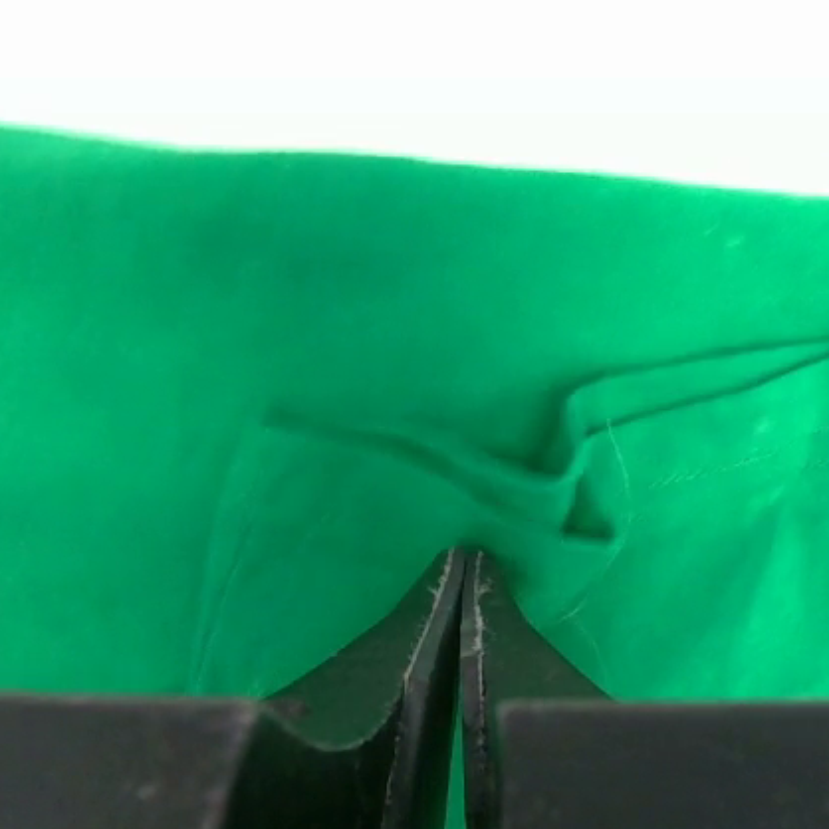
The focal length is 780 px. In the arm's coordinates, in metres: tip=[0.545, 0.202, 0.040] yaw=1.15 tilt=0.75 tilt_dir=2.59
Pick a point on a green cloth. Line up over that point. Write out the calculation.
Green cloth: pixel (100, 357)
Going straight down, the gripper lands at: (459, 556)
Gap right in the image ≈ -0.071 m
Gap up in the image ≈ 0.042 m
Image right, in the arm's axes = (cos(yaw), sin(yaw)) = (cos(1.15), sin(1.15)) = (0.408, 0.913)
Image up, in the arm's axes = (-sin(yaw), cos(yaw)) = (-0.913, 0.408)
Move = gap right × image right + gap up × image up = -0.071 × (0.408, 0.913) + 0.042 × (-0.913, 0.408) = (-0.067, -0.048) m
Target = tip + move = (0.545, 0.202) + (-0.067, -0.048) = (0.478, 0.154) m
Length of the move = √((-0.067)² + (-0.048)²) = 0.082 m
Already lined up (within 0.02 m)? 0.082 ≥ 0.02, so no
